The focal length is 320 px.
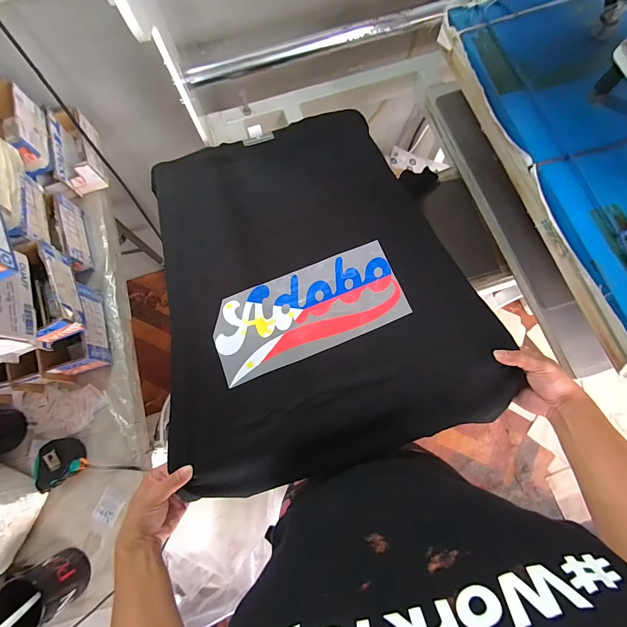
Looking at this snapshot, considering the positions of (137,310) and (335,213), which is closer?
(335,213)

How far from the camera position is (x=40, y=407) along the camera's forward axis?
625 mm

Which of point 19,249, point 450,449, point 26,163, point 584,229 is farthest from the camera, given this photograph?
point 450,449

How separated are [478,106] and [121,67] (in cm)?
68.9

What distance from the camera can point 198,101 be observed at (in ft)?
2.510

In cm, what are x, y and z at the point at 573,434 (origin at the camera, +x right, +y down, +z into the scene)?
(33.5, 15.5, 41.6)

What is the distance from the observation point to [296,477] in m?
0.465

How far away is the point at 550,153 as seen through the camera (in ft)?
1.442

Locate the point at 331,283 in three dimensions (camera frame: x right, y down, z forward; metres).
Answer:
(0.030, -0.049, 0.527)

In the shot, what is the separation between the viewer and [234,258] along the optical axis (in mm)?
534

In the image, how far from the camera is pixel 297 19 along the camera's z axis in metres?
0.763

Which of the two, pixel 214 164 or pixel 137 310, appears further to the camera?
pixel 137 310

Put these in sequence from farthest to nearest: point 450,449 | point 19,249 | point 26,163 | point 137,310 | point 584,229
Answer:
point 137,310 → point 450,449 → point 26,163 → point 19,249 → point 584,229

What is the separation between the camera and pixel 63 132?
0.728 m

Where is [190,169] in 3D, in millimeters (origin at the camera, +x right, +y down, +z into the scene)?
(-226, -264, 595)

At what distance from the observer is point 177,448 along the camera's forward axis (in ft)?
1.549

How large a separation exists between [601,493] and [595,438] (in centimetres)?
6.1

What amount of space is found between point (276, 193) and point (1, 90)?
62.3 centimetres

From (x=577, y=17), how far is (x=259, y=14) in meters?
0.616

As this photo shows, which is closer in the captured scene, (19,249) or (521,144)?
(521,144)

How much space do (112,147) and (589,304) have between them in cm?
107.0

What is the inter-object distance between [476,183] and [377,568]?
612 millimetres

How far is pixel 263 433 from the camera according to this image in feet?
1.556
